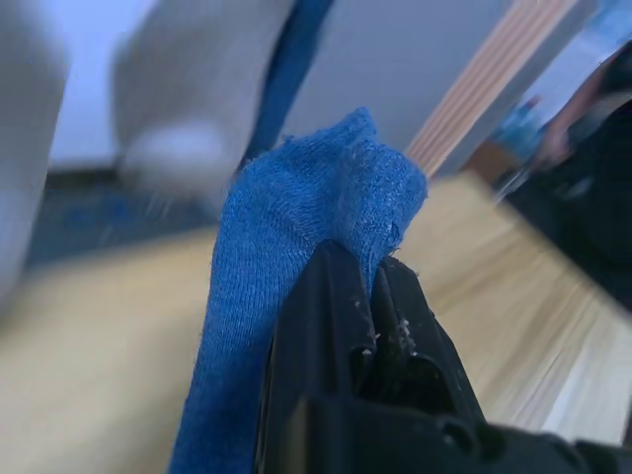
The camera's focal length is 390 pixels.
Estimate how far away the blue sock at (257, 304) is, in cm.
10.6
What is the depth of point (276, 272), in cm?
9.3
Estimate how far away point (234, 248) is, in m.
0.10
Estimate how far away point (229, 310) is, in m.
0.09
